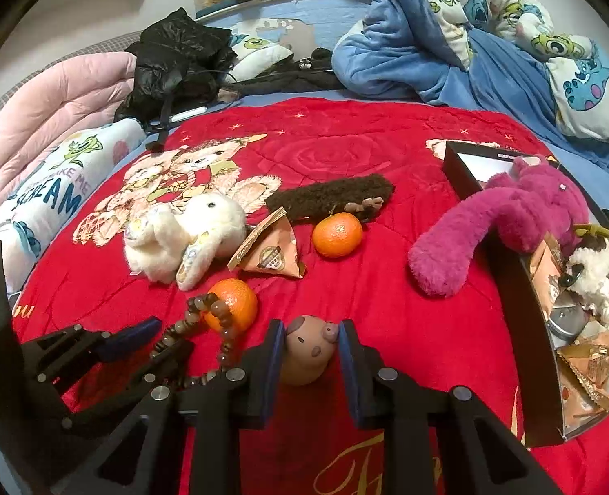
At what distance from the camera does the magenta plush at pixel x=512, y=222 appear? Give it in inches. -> About 4.4 in.
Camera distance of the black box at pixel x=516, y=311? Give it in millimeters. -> About 123 mm.
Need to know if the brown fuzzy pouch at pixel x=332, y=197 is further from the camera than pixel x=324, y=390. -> Yes.
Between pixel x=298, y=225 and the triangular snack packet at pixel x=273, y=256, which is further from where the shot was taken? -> Pixel x=298, y=225.
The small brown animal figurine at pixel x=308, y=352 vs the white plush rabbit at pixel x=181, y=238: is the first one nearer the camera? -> Yes.
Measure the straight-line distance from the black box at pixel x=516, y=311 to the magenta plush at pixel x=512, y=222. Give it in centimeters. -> About 6.4 cm.
